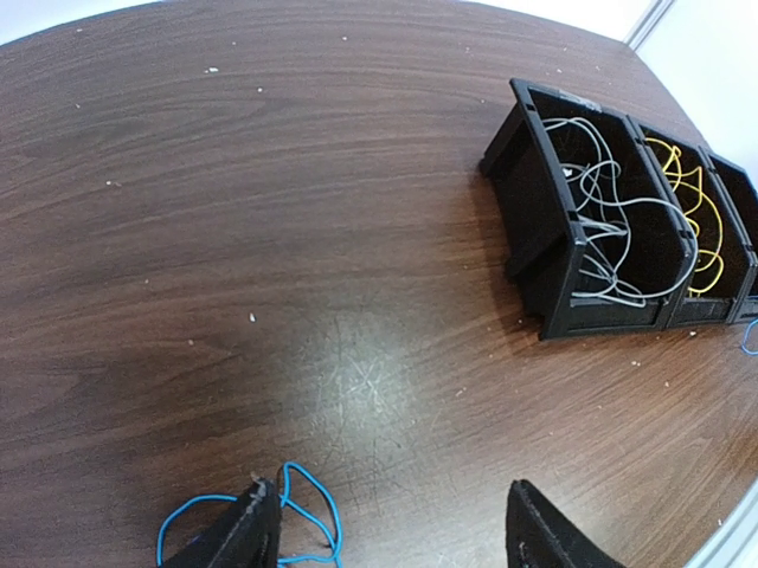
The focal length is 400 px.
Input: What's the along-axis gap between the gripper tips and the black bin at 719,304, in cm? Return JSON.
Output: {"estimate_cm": 18.3}
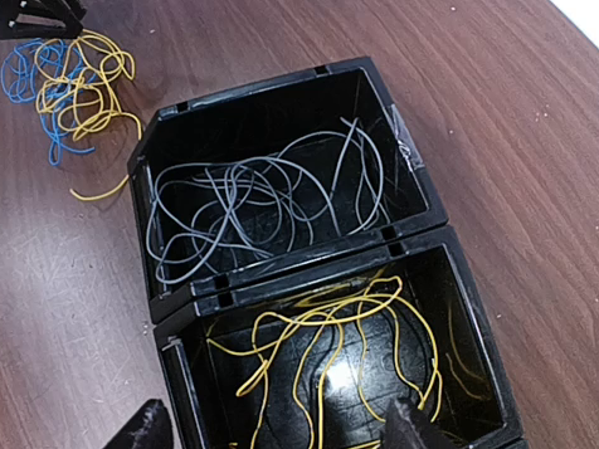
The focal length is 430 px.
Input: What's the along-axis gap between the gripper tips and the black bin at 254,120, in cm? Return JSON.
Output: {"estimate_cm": 21.2}
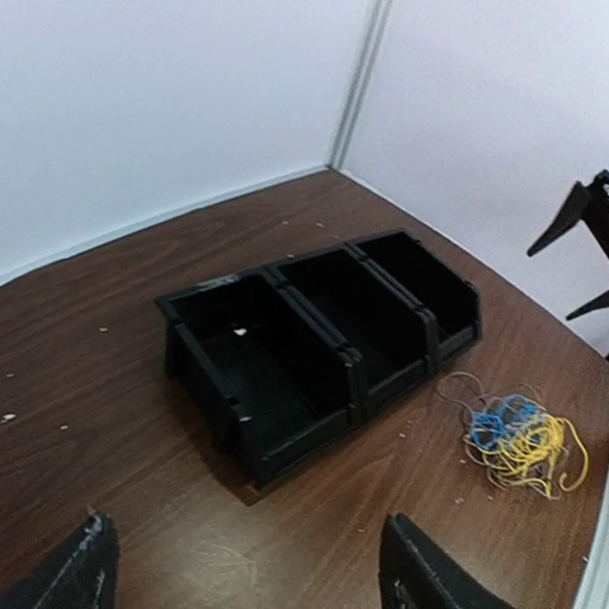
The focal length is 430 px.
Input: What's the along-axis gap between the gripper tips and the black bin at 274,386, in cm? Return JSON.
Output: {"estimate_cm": 29.3}
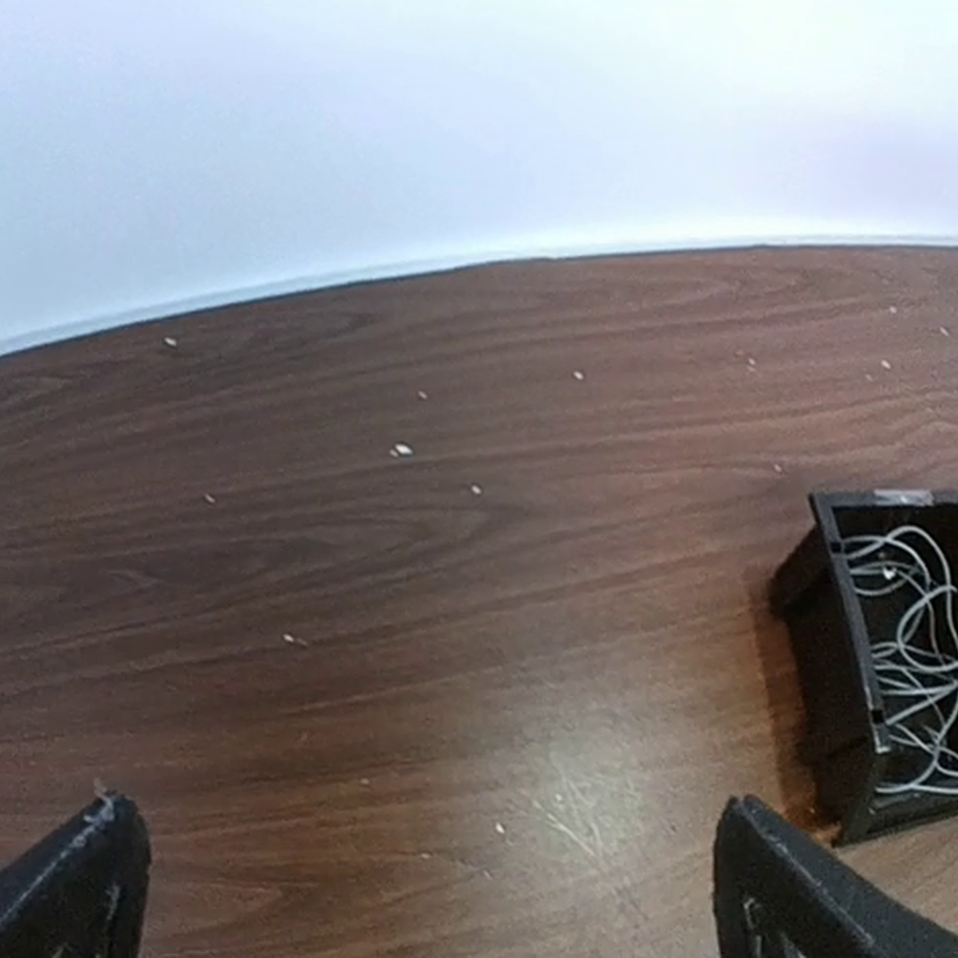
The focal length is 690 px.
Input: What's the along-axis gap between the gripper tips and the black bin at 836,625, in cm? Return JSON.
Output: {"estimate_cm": 18.9}
